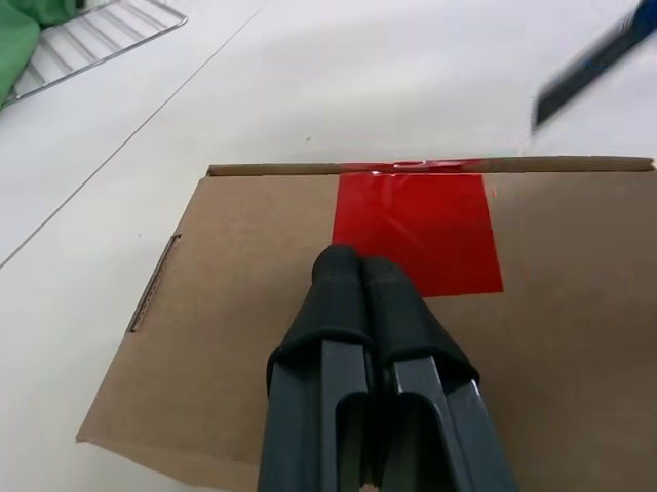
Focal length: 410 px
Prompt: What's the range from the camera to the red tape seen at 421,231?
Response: 11.6 centimetres

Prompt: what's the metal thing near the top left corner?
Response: a wire rack

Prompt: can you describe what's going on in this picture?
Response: a dark gripper is positioned over a brown cardboard box with a piece of shiny red tape on its edge. the box sits on a white surface, with part of a metal wire rack and something green in the top left corner. a blurry dark object with a bit of blue pokes in from the top right.

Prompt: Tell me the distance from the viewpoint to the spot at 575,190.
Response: 11.5 centimetres

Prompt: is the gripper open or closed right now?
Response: it looks closed, with its two fingertips together.

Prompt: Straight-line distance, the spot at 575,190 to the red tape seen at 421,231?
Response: 4.6 centimetres

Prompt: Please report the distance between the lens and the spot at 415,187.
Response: 12.6 centimetres

